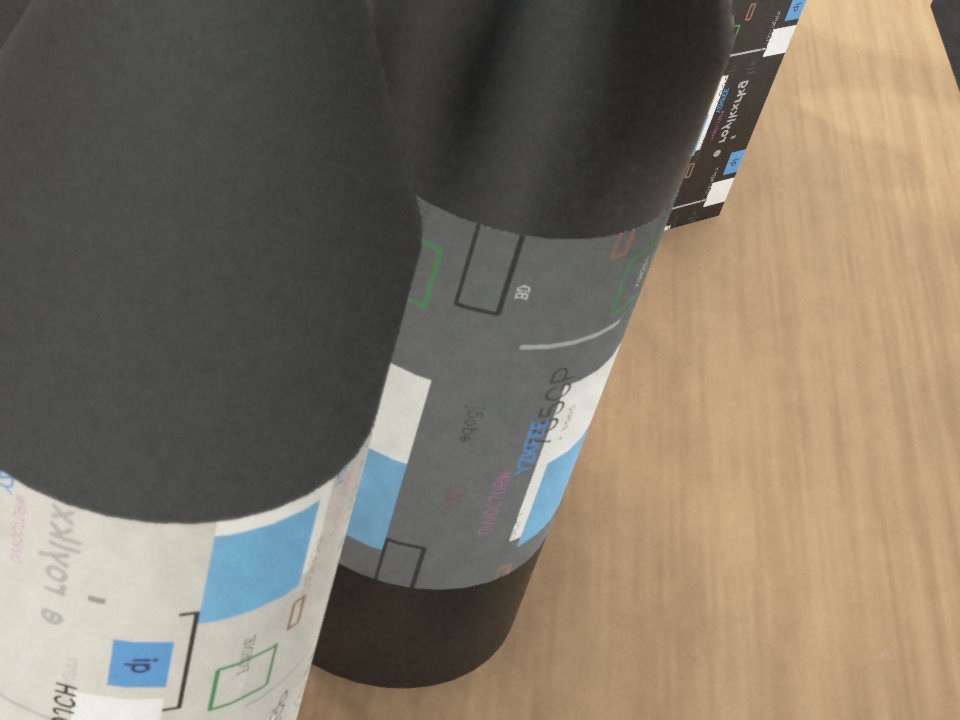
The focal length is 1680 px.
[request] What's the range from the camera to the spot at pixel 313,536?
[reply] Around 284 millimeters
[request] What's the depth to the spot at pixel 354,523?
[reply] Around 401 millimeters
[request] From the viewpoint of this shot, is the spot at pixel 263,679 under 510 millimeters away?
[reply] Yes
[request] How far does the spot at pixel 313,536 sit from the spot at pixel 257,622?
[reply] Around 19 millimeters
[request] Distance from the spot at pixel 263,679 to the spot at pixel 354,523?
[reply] Around 99 millimeters
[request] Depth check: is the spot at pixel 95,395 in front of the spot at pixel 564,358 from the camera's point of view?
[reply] Yes
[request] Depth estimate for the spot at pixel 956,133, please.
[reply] Around 727 millimeters
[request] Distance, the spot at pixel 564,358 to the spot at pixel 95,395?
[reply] Around 145 millimeters
